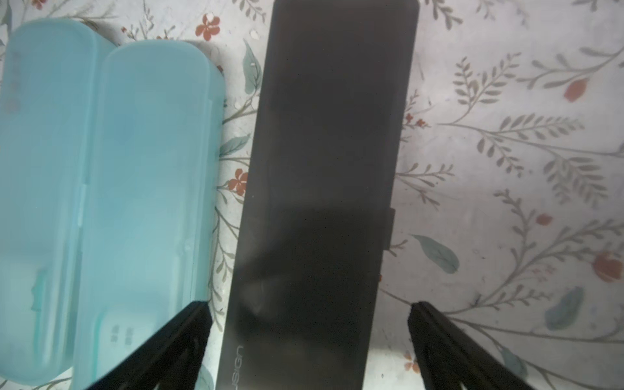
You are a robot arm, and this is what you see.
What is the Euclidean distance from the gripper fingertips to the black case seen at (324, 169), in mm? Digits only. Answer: 65
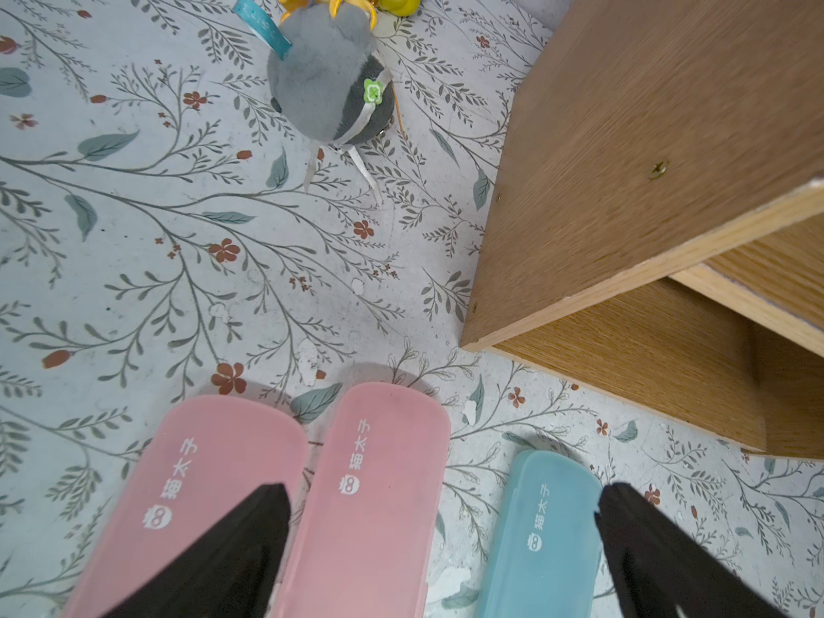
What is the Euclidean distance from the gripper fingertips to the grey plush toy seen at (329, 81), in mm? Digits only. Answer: 221
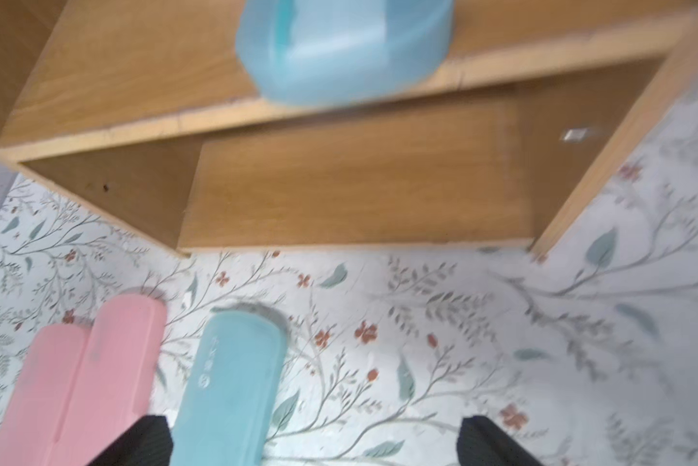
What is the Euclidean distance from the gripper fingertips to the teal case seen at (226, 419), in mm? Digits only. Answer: 188
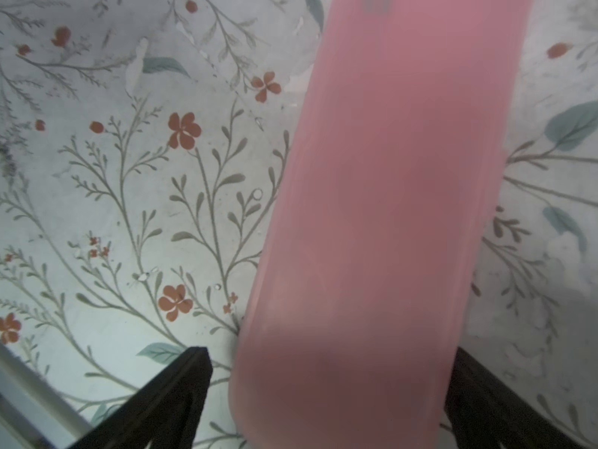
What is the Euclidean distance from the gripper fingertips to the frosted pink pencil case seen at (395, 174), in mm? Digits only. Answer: 78
